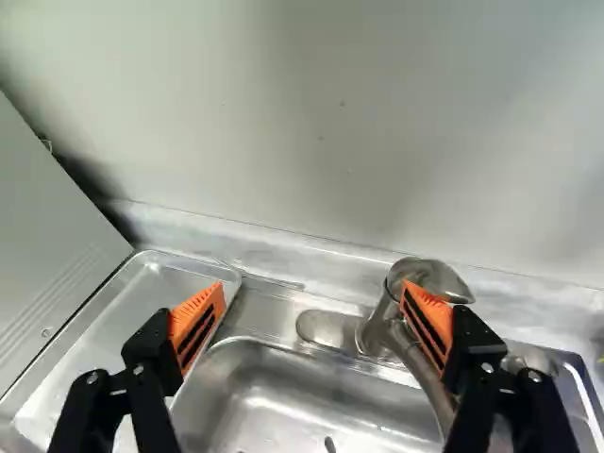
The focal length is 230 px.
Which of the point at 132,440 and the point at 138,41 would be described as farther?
the point at 132,440

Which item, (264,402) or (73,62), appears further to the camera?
(264,402)

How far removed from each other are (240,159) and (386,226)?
227 millimetres

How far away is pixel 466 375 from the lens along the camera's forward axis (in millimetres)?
104

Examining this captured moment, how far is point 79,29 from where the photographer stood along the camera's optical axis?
0.234 m

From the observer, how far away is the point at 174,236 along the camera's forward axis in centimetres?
44.5

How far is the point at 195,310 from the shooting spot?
0.141 metres

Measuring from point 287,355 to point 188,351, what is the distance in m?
0.269

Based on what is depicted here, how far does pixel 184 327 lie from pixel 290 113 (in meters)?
0.229

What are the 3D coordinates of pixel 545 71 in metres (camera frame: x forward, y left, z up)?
(0.172, -0.188, 0.133)

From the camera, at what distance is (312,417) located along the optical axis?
1.491 feet

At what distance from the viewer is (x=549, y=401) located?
0.289ft

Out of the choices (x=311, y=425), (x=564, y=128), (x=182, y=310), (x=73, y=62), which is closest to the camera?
(x=182, y=310)

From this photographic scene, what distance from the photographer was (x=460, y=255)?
336mm

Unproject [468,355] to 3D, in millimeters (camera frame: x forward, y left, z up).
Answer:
(110, -78, -58)

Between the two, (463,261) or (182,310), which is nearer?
(182,310)

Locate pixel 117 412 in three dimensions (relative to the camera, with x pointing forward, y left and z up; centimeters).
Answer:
(10.6, 9.3, -8.5)

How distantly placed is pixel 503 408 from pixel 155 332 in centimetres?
17.7

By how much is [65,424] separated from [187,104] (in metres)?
0.305

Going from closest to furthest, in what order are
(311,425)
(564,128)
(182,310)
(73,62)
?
1. (182,310)
2. (564,128)
3. (73,62)
4. (311,425)

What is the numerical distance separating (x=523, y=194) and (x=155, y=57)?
1.417ft

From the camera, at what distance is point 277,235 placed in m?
0.394

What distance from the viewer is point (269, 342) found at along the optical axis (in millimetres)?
367
